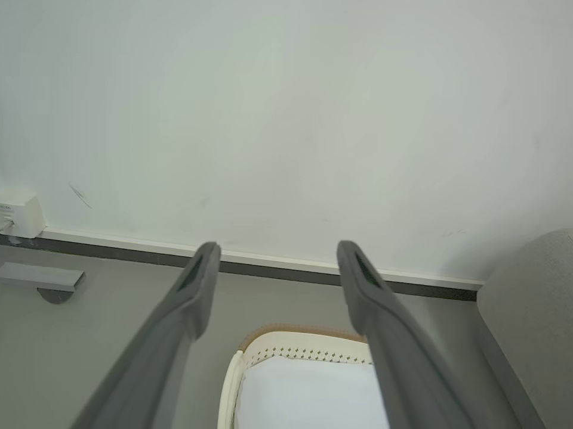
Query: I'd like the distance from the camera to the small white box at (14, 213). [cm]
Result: 58 cm
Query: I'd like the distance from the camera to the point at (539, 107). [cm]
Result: 53 cm
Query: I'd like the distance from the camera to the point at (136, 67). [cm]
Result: 48 cm
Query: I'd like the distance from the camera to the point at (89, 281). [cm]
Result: 64 cm
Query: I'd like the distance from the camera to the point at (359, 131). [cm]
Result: 55 cm
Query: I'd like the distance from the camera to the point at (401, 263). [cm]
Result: 74 cm
